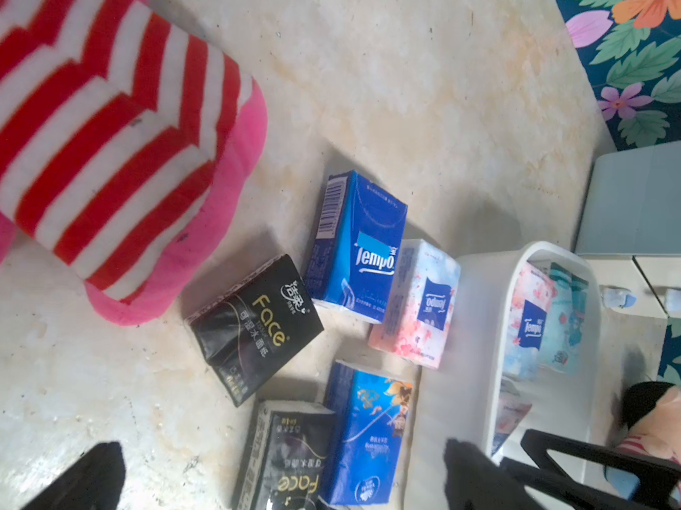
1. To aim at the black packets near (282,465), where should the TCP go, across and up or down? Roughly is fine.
0 centimeters to the left; 8 centimeters down.
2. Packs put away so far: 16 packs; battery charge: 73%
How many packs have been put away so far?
16 packs
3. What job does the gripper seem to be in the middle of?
Sorting tissue packs into a bin
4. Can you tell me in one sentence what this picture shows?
Several small tissue packs in black, blue and pale pink lie on a light marbled surface beside a white bin holding more packs, with a red-and-white striped fabric item nearby.
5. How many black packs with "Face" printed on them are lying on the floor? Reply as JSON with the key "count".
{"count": 2}
